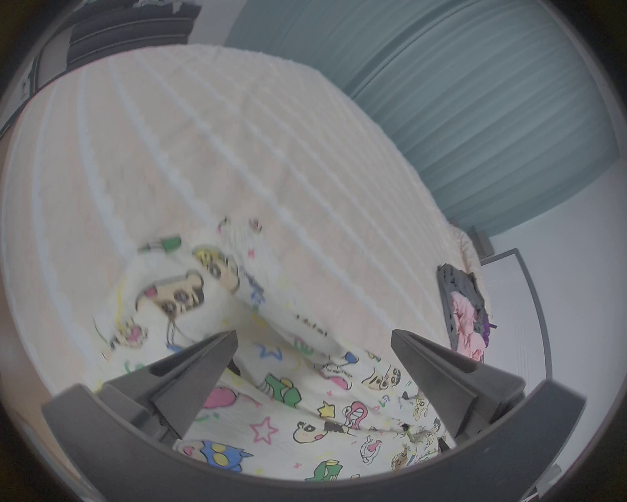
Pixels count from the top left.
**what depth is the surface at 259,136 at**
23.1 cm

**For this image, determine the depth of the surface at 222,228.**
15.0 cm

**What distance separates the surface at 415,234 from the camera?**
45.3 cm

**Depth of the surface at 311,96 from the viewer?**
45.4 cm

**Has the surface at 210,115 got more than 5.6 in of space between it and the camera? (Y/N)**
Y

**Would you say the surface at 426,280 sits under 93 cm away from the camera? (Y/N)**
Y

